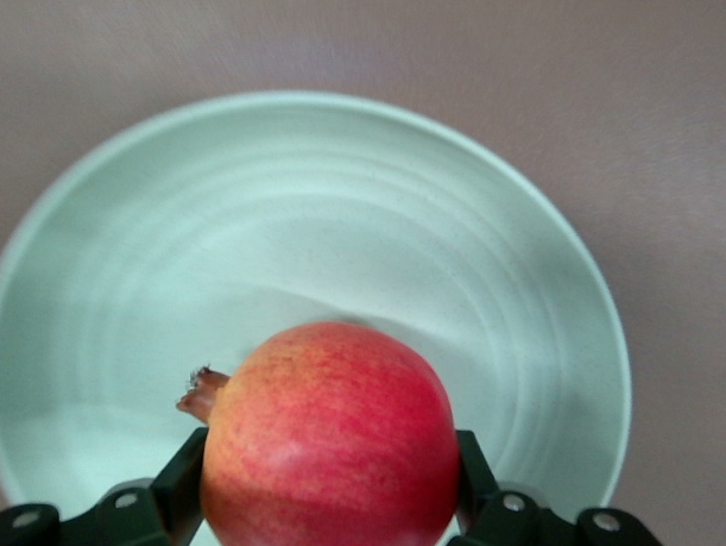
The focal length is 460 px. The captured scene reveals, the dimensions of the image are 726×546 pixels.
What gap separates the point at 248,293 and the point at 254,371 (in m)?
0.056

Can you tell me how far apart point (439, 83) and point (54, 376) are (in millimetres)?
177

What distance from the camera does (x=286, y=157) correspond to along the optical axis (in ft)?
0.513

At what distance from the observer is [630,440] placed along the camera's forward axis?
19.4cm

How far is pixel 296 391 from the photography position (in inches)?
4.48

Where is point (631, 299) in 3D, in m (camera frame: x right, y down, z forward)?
(0.105, 0.010, 0.178)

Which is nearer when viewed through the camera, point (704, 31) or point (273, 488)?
point (273, 488)

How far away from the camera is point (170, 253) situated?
0.167m

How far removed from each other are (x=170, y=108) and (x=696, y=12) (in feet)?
0.601

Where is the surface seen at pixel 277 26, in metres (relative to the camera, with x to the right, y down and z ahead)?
(-0.029, -0.084, 0.157)

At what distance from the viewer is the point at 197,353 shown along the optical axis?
0.589ft

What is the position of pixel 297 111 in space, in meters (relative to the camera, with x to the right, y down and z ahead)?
(-0.021, -0.051, 0.145)

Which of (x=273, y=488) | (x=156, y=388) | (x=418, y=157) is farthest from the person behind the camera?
(x=156, y=388)

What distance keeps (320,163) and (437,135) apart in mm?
41

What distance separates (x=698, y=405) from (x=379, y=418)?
0.157 m

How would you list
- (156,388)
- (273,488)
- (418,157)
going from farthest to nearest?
(156,388) > (418,157) > (273,488)

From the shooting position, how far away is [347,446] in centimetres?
10.9

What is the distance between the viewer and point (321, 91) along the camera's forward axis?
0.162 meters

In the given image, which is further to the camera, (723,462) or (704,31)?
(723,462)

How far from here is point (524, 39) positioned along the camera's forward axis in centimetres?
15.6

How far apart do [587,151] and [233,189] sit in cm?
12.7

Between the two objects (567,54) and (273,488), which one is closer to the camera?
(273,488)

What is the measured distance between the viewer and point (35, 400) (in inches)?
6.76
